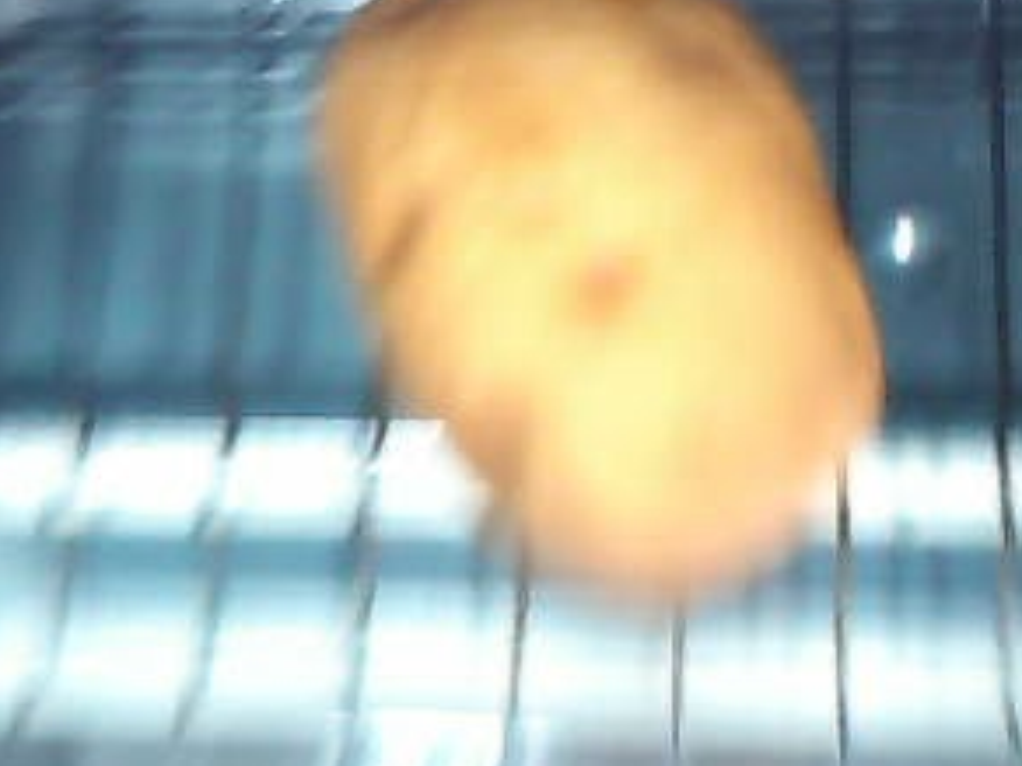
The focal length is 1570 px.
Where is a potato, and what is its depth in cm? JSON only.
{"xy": [579, 190], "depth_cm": 17.9}
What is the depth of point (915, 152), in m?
0.274
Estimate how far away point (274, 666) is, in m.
0.302
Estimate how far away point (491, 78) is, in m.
0.181
